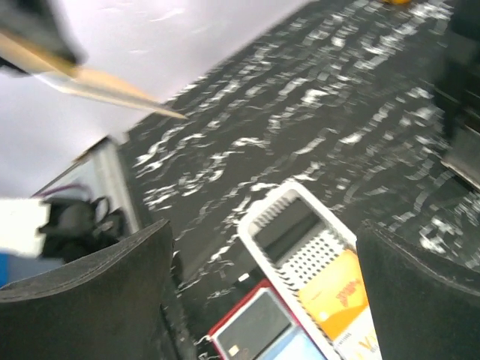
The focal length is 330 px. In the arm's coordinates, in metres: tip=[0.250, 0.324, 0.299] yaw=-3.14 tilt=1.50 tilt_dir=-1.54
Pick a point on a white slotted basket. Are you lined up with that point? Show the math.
White slotted basket: at (290, 275)
Spot straight below the gripper: (349, 332)
Offset right in the image: about -0.067 m
Offset up in the image: about 0.077 m
Image right, in the arm's axes = (cos(yaw), sin(yaw)) = (cos(-3.14), sin(-3.14)) = (-1.000, -0.002)
Image up, in the arm's axes = (-sin(yaw), cos(yaw)) = (0.002, -1.000)
Move = offset right * image right + offset up * image up = -0.067 * (-1.000, -0.002) + 0.077 * (0.002, -1.000) = (0.067, -0.077) m
Target = tip + move = (0.250, 0.324) + (0.067, -0.077) = (0.317, 0.247) m
Length of the move = sqrt(0.067^2 + (-0.077)^2) = 0.102 m
Lined up (within 0.02 m)? 0.102 >= 0.02, so no
